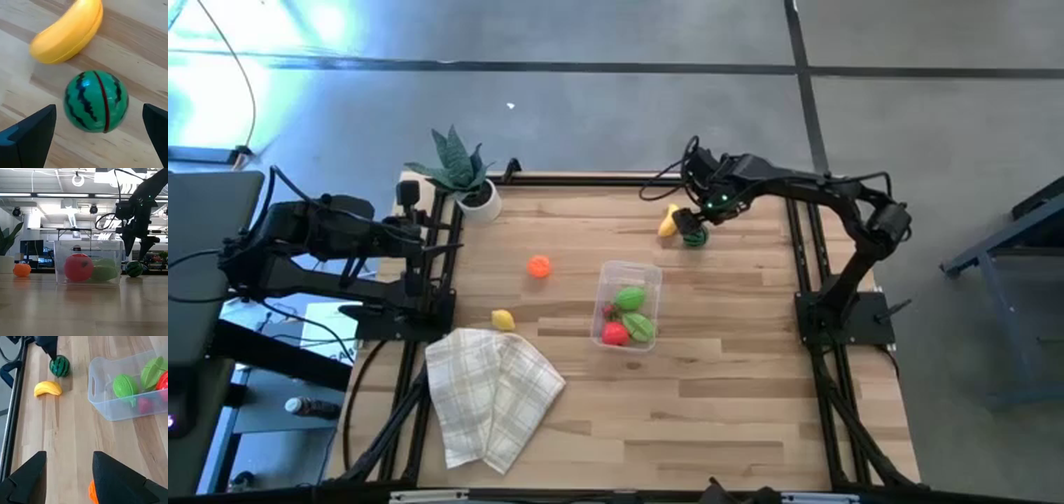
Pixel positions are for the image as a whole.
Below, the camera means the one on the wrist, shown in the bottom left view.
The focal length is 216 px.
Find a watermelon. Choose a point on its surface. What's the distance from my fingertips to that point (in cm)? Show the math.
Where the fingertips would meet: pixel (73, 462), depth ~ 11.0 cm
Watermelon: pixel (60, 366), depth ~ 61.0 cm
Forward = object depth - fingertip depth = 61.0 - 11.0 = 50.0 cm
Right of the fingertips ~ 0.9 cm
Down from the fingertips ~ -18.3 cm
Straight-line distance = sqrt(forward**2 + right**2 + down**2) = sqrt(50.0**2 + 0.9**2 + (-18.3)**2) = 53.3 cm
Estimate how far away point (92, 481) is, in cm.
43.9
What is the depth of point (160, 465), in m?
0.392
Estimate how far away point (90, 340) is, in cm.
68.1
